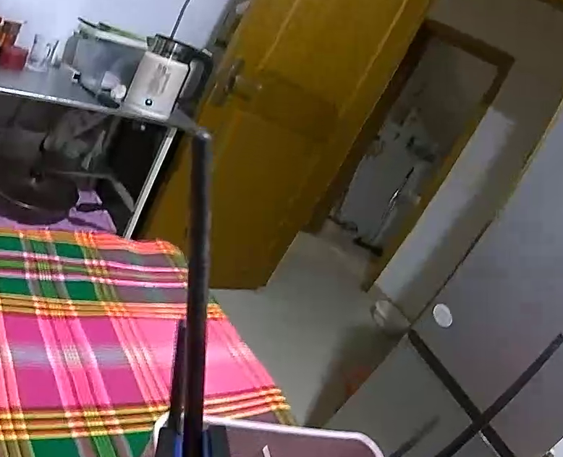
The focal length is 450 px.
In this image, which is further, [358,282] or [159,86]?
[358,282]

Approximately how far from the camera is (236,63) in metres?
1.392

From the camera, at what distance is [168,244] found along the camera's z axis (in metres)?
0.629

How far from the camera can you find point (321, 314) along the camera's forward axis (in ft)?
7.753

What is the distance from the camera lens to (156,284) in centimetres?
52.8

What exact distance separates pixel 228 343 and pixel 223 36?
1.489 metres

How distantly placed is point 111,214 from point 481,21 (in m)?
2.733

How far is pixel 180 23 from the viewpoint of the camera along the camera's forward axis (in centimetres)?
155.1

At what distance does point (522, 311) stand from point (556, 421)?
265 millimetres

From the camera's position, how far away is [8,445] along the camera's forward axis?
239 millimetres

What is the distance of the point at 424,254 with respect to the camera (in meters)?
2.853

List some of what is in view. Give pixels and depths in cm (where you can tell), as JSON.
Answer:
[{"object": "black chopstick", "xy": [199, 277]}, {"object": "white kettle", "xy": [163, 77], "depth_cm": 117.2}]

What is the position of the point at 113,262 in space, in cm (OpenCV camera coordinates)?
(-20.5, 3.8, 52.2)

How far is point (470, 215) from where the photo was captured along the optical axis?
2660 mm

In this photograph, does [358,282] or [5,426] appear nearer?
[5,426]

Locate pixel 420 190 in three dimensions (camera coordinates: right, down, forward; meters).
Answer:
(1.247, -0.375, 3.860)

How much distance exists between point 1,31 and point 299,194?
1.357m

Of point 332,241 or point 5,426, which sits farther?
point 332,241
